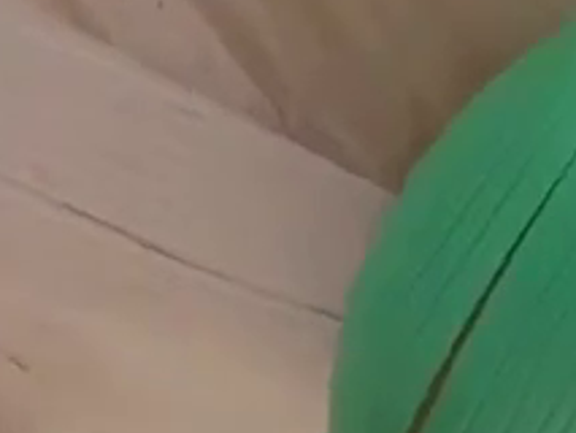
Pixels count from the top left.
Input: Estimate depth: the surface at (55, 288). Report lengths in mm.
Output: Around 168 millimetres.
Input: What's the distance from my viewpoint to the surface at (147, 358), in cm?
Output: Around 17.1 centimetres.
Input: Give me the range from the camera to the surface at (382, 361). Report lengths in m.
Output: Around 0.114 metres.
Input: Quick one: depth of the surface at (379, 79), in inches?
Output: Around 5.3 inches.
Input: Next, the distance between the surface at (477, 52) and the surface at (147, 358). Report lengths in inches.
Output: Around 3.3 inches.
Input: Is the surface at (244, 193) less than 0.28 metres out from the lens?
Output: Yes.
